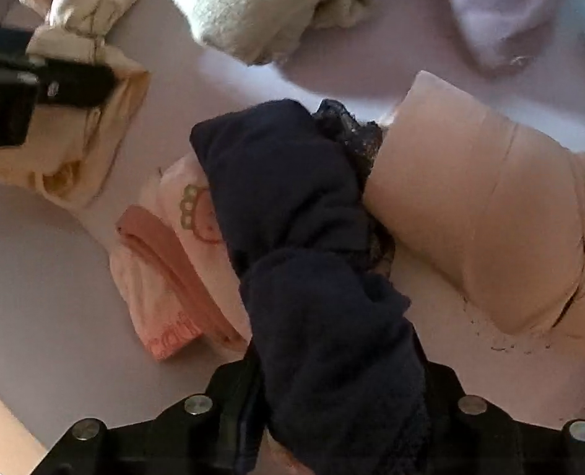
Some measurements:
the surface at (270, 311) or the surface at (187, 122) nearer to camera I'd say the surface at (270, 311).
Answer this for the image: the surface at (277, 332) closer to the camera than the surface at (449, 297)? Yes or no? yes
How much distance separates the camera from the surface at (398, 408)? Close to 7.1 centimetres.
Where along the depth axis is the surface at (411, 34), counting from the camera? I'd say 16.4 centimetres.
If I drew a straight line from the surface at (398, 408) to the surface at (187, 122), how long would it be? Approximately 17.4 centimetres.
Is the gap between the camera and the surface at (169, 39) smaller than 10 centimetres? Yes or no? no
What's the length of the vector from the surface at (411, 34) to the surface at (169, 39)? About 13.4 centimetres, straight-line.
